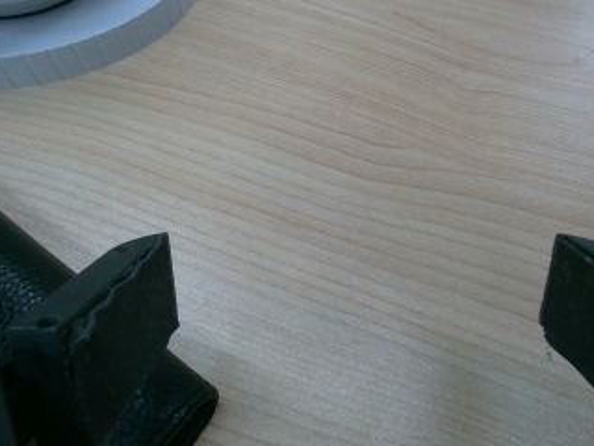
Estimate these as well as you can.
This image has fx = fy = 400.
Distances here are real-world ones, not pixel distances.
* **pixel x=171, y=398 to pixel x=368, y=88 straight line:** 147 mm
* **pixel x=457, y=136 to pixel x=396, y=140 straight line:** 26 mm
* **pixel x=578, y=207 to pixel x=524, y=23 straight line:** 122 mm
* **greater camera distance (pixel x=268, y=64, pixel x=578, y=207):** pixel x=268, y=64
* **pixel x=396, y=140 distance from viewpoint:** 165 mm
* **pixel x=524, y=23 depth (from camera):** 209 mm
